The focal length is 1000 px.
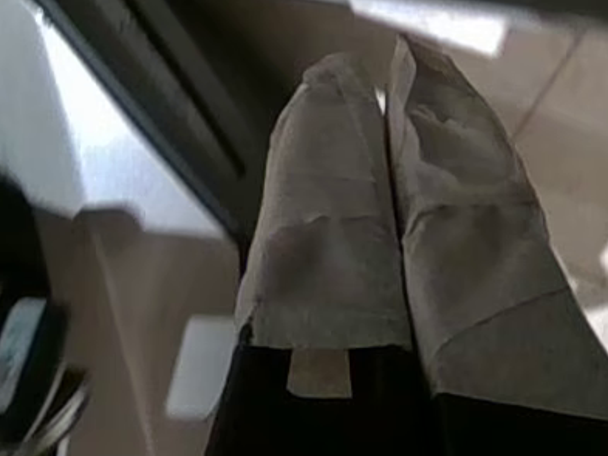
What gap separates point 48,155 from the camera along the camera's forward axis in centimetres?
42.6

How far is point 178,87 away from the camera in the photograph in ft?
1.47

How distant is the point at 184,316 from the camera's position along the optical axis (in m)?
0.46

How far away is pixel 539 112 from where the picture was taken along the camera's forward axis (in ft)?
2.02

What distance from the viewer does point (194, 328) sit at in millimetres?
462

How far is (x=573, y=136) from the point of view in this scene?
2.030 feet
